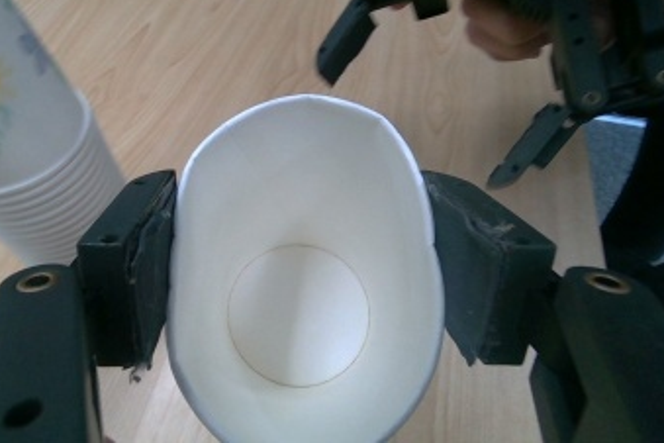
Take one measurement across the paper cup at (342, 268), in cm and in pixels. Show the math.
Actual span ≈ 5.7 cm
Edges: (172, 267), (438, 270)
Span in pixels = √((438 − 172)² + (270 − 267)²) = 266 px
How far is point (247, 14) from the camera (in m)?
0.419
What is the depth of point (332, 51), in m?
0.214
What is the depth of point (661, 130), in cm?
33.5
